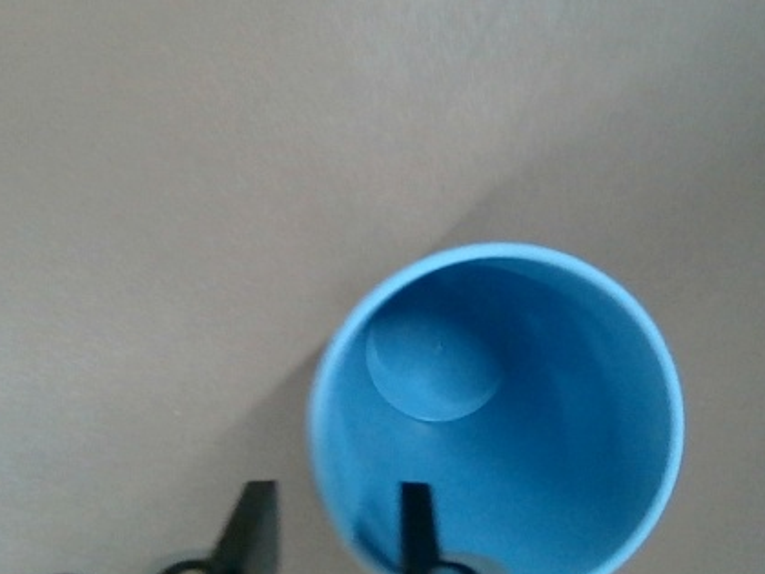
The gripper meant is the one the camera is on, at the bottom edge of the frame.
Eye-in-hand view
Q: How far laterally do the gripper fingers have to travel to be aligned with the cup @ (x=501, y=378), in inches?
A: 2.1 inches right
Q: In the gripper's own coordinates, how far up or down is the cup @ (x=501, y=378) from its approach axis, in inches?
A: 0.9 inches up
